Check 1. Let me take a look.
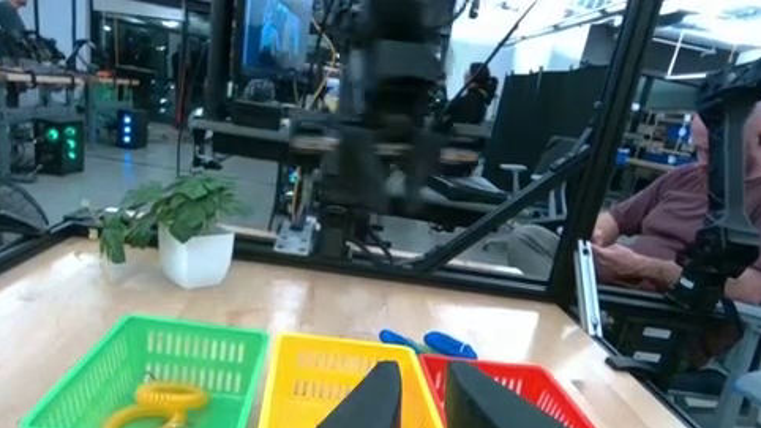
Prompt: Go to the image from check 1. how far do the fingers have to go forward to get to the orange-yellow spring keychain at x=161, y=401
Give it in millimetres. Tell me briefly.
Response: Approximately 215 millimetres.

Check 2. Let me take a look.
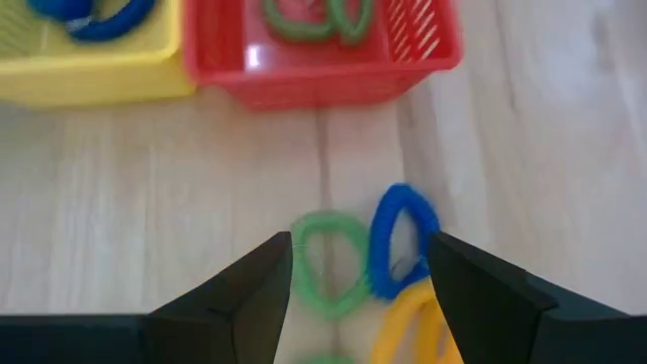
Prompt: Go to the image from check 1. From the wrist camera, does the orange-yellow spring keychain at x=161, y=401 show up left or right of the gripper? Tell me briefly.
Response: Looks like left.

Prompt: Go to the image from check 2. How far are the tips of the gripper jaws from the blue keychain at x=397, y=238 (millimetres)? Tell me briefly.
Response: Something like 79 millimetres.

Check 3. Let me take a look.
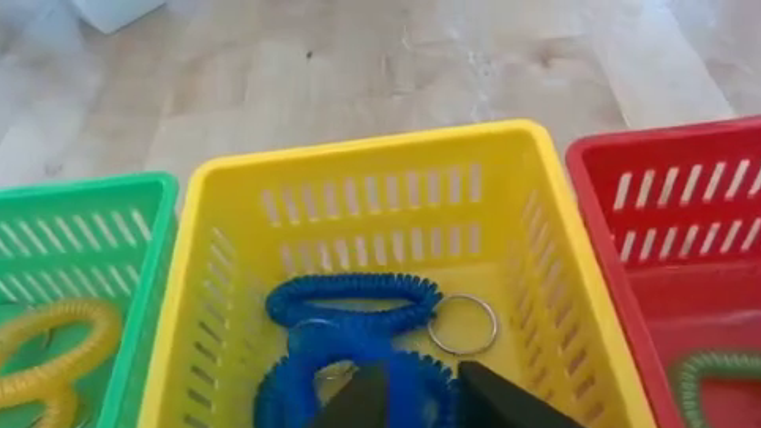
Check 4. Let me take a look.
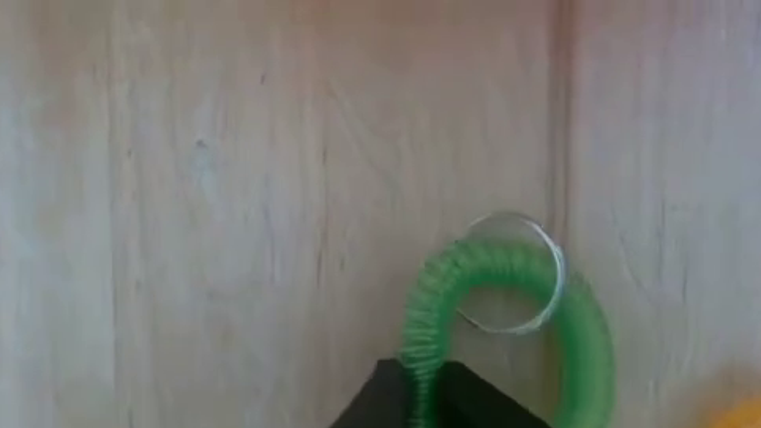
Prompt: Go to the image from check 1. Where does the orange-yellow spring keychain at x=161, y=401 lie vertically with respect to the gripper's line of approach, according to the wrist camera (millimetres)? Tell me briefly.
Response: Estimate: 143 millimetres down.

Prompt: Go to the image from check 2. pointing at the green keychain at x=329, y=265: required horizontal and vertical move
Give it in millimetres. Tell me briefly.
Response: 9 millimetres left and 45 millimetres down should do it.

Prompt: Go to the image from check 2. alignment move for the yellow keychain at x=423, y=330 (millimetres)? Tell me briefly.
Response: That's 38 millimetres right and 67 millimetres down.

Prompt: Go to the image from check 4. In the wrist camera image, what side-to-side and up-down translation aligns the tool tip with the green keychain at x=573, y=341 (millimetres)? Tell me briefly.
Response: I'd say 29 millimetres right and 13 millimetres up.

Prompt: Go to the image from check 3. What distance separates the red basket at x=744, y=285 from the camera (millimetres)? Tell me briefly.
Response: The red basket at x=744, y=285 sits about 177 millimetres away.

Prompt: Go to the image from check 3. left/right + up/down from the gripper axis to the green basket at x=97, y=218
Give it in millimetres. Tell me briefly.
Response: It needs 105 millimetres left and 18 millimetres up.

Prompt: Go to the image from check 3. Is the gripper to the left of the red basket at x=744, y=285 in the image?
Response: yes

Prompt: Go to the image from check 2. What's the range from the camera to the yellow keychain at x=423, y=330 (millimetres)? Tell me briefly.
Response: The camera is 161 millimetres from the yellow keychain at x=423, y=330.

